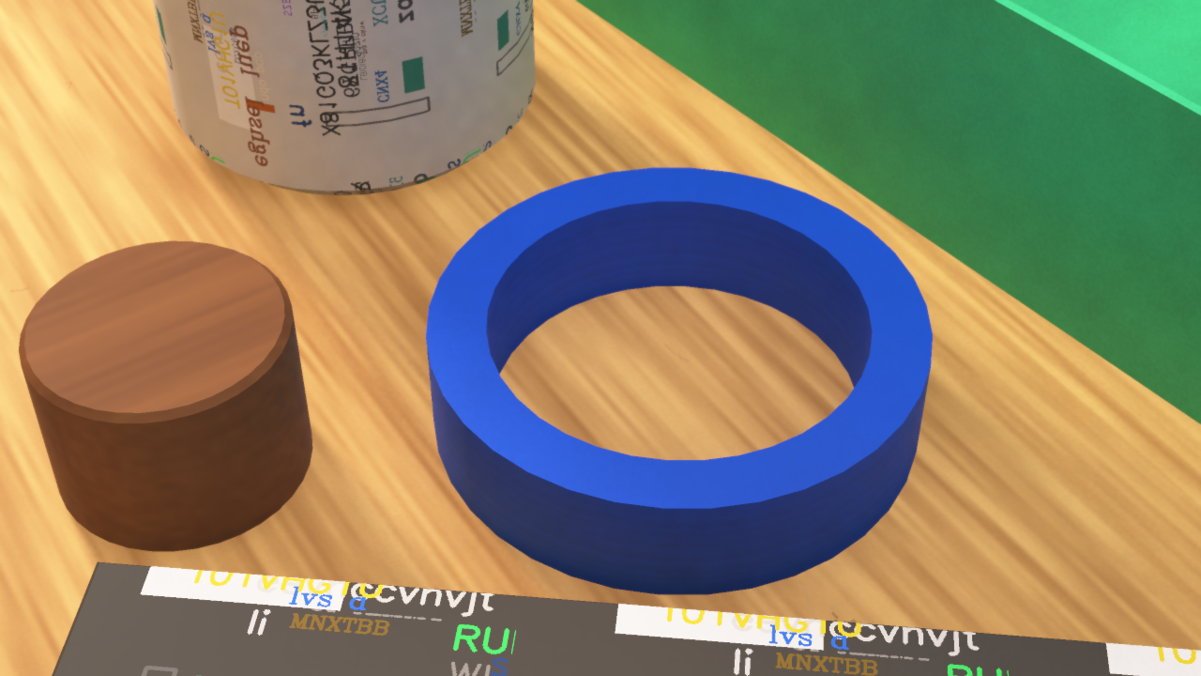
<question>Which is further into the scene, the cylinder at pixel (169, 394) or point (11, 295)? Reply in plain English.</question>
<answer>In this photo, of the cylinder at pixel (169, 394) and point (11, 295), the more distant one is point (11, 295).</answer>
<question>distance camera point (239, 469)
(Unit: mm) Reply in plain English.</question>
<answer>Along the camera's viewing axis, point (239, 469) is 336 mm out.</answer>
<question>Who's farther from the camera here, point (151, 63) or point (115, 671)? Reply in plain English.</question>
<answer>Depth comparison of point (151, 63) and point (115, 671): the farther is point (151, 63).</answer>
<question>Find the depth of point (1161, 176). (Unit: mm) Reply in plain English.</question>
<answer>The camera sees point (1161, 176) at a depth of 348 mm.</answer>
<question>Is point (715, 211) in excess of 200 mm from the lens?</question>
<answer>yes</answer>
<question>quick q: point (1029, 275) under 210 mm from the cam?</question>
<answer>no</answer>
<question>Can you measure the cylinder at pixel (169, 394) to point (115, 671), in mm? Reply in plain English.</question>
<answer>A string stretched from the cylinder at pixel (169, 394) to point (115, 671) would measure 64 mm.</answer>
